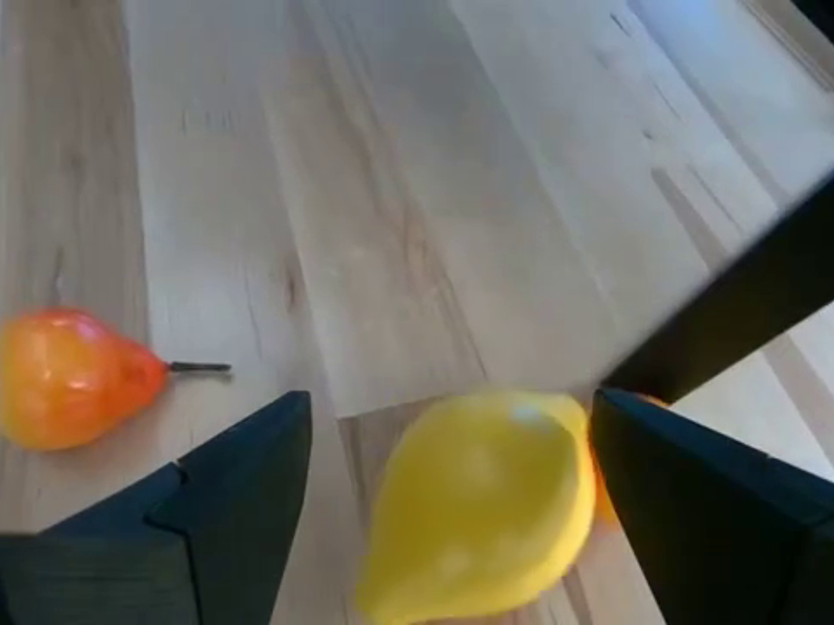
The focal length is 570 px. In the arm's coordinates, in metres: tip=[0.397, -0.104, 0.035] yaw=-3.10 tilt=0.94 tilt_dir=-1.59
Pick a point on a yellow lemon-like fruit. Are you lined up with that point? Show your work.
Yellow lemon-like fruit: pixel (476, 495)
Spot straight below the gripper: (455, 430)
Error right in the image: about 0.003 m
Error up in the image: about -0.013 m
Image right, in the arm's axes = (cos(yaw), sin(yaw)) = (cos(-3.10), sin(-3.10)) = (-0.999, -0.042)
Image up, in the arm's axes = (-sin(yaw), cos(yaw)) = (0.042, -0.999)
Move = error right * image right + error up * image up = 0.003 * (-0.999, -0.042) + (-0.013) * (0.042, -0.999) = (-0.004, 0.013) m
New position = tip + move = (0.397, -0.104) + (-0.004, 0.013) = (0.393, -0.091) m
Length of the move = sqrt((-0.004)^2 + 0.013^2) = 0.014 m
Lined up (within 0.02 m)? 0.014 < 0.02, so yes
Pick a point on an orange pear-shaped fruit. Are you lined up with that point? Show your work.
Orange pear-shaped fruit: pixel (59, 377)
Spot straight below the gripper: (455, 430)
Error right in the image: about -0.086 m
Error up in the image: about 0.010 m
Image right, in the arm's axes = (cos(yaw), sin(yaw)) = (cos(-3.10), sin(-3.10)) = (-0.999, -0.042)
Image up, in the arm's axes = (-sin(yaw), cos(yaw)) = (0.042, -0.999)
Move = error right * image right + error up * image up = -0.086 * (-0.999, -0.042) + 0.010 * (0.042, -0.999) = (0.086, -0.006) m
New position = tip + move = (0.397, -0.104) + (0.086, -0.006) = (0.483, -0.110) m
Length of the move = sqrt(0.086^2 + (-0.006)^2) = 0.086 m
Lined up (within 0.02 m)? 0.086 >= 0.02, so no
